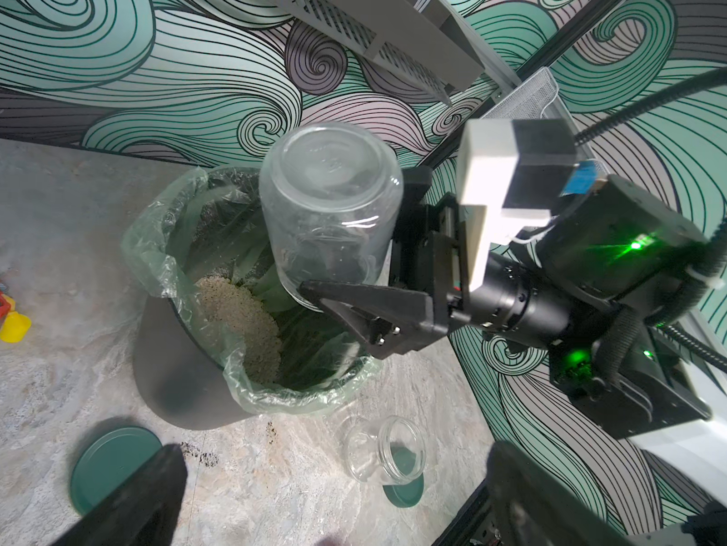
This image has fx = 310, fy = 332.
Tell me how far into the scene pixel (562, 252) sits, measured from the camera.
21.3 centimetres
Which is the more distant of pixel (374, 212) and pixel (483, 397)?
pixel (483, 397)
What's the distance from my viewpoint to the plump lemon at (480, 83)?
I can't find the plump lemon in this picture.
